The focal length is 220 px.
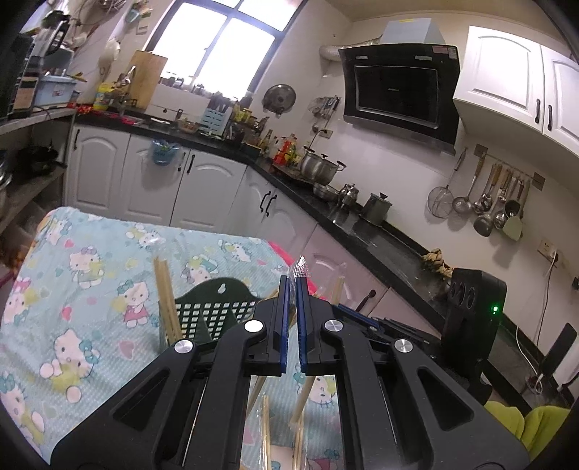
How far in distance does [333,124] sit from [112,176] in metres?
1.692

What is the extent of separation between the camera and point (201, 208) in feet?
4.828

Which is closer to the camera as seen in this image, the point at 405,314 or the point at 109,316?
the point at 109,316

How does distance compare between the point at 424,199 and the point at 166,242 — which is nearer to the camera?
the point at 166,242

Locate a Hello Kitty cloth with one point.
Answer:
[72,325]

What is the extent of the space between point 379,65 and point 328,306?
1472 mm

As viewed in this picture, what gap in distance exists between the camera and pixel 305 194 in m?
1.054

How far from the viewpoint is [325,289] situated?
0.789m

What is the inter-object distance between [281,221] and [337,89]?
4.815 ft

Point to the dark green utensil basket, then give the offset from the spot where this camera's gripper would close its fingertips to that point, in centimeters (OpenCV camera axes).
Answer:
[217,310], offset (-10.5, 8.3, 17.3)

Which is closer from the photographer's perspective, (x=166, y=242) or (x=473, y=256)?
(x=166, y=242)

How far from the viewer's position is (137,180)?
114.3cm

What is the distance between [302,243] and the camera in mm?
932

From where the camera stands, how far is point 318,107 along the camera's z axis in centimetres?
180.7

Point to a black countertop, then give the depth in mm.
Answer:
(325, 213), 866 mm

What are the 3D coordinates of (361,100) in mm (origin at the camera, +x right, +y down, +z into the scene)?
(497, -893, 1288)

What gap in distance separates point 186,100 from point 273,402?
197.3 centimetres

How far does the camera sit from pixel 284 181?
3.689 ft

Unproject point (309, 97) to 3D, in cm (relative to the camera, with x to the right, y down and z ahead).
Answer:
(20.0, -131.1, 191.1)

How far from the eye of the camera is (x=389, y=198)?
48.12 inches
